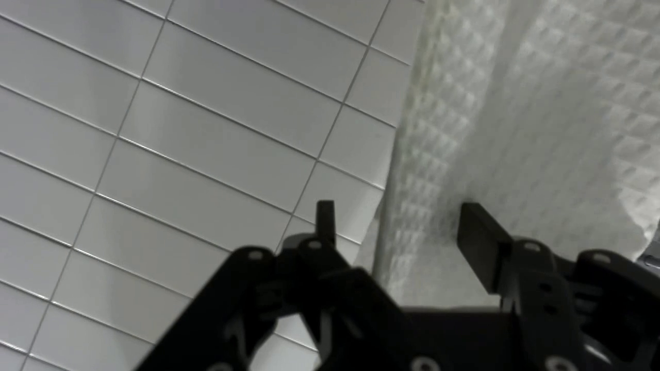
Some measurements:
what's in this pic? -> A black two-jaw gripper in front of a white tiled surface and a white sheet-like material with a quilted texture.
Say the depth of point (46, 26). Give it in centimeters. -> 41.8 centimeters
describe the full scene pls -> White rectangular tiles with thin dark grout lines fill the left side, running at an angle. On the right is a white, towel-like material with a raised diamond texture and some smoother patches. Black gripper jaws reach in from the bottom, one on either side of the material's left edge.
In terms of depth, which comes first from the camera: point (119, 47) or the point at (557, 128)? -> the point at (557, 128)
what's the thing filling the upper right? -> It's a white, embossed sheet-like material that looks like a paper towel or cloth.
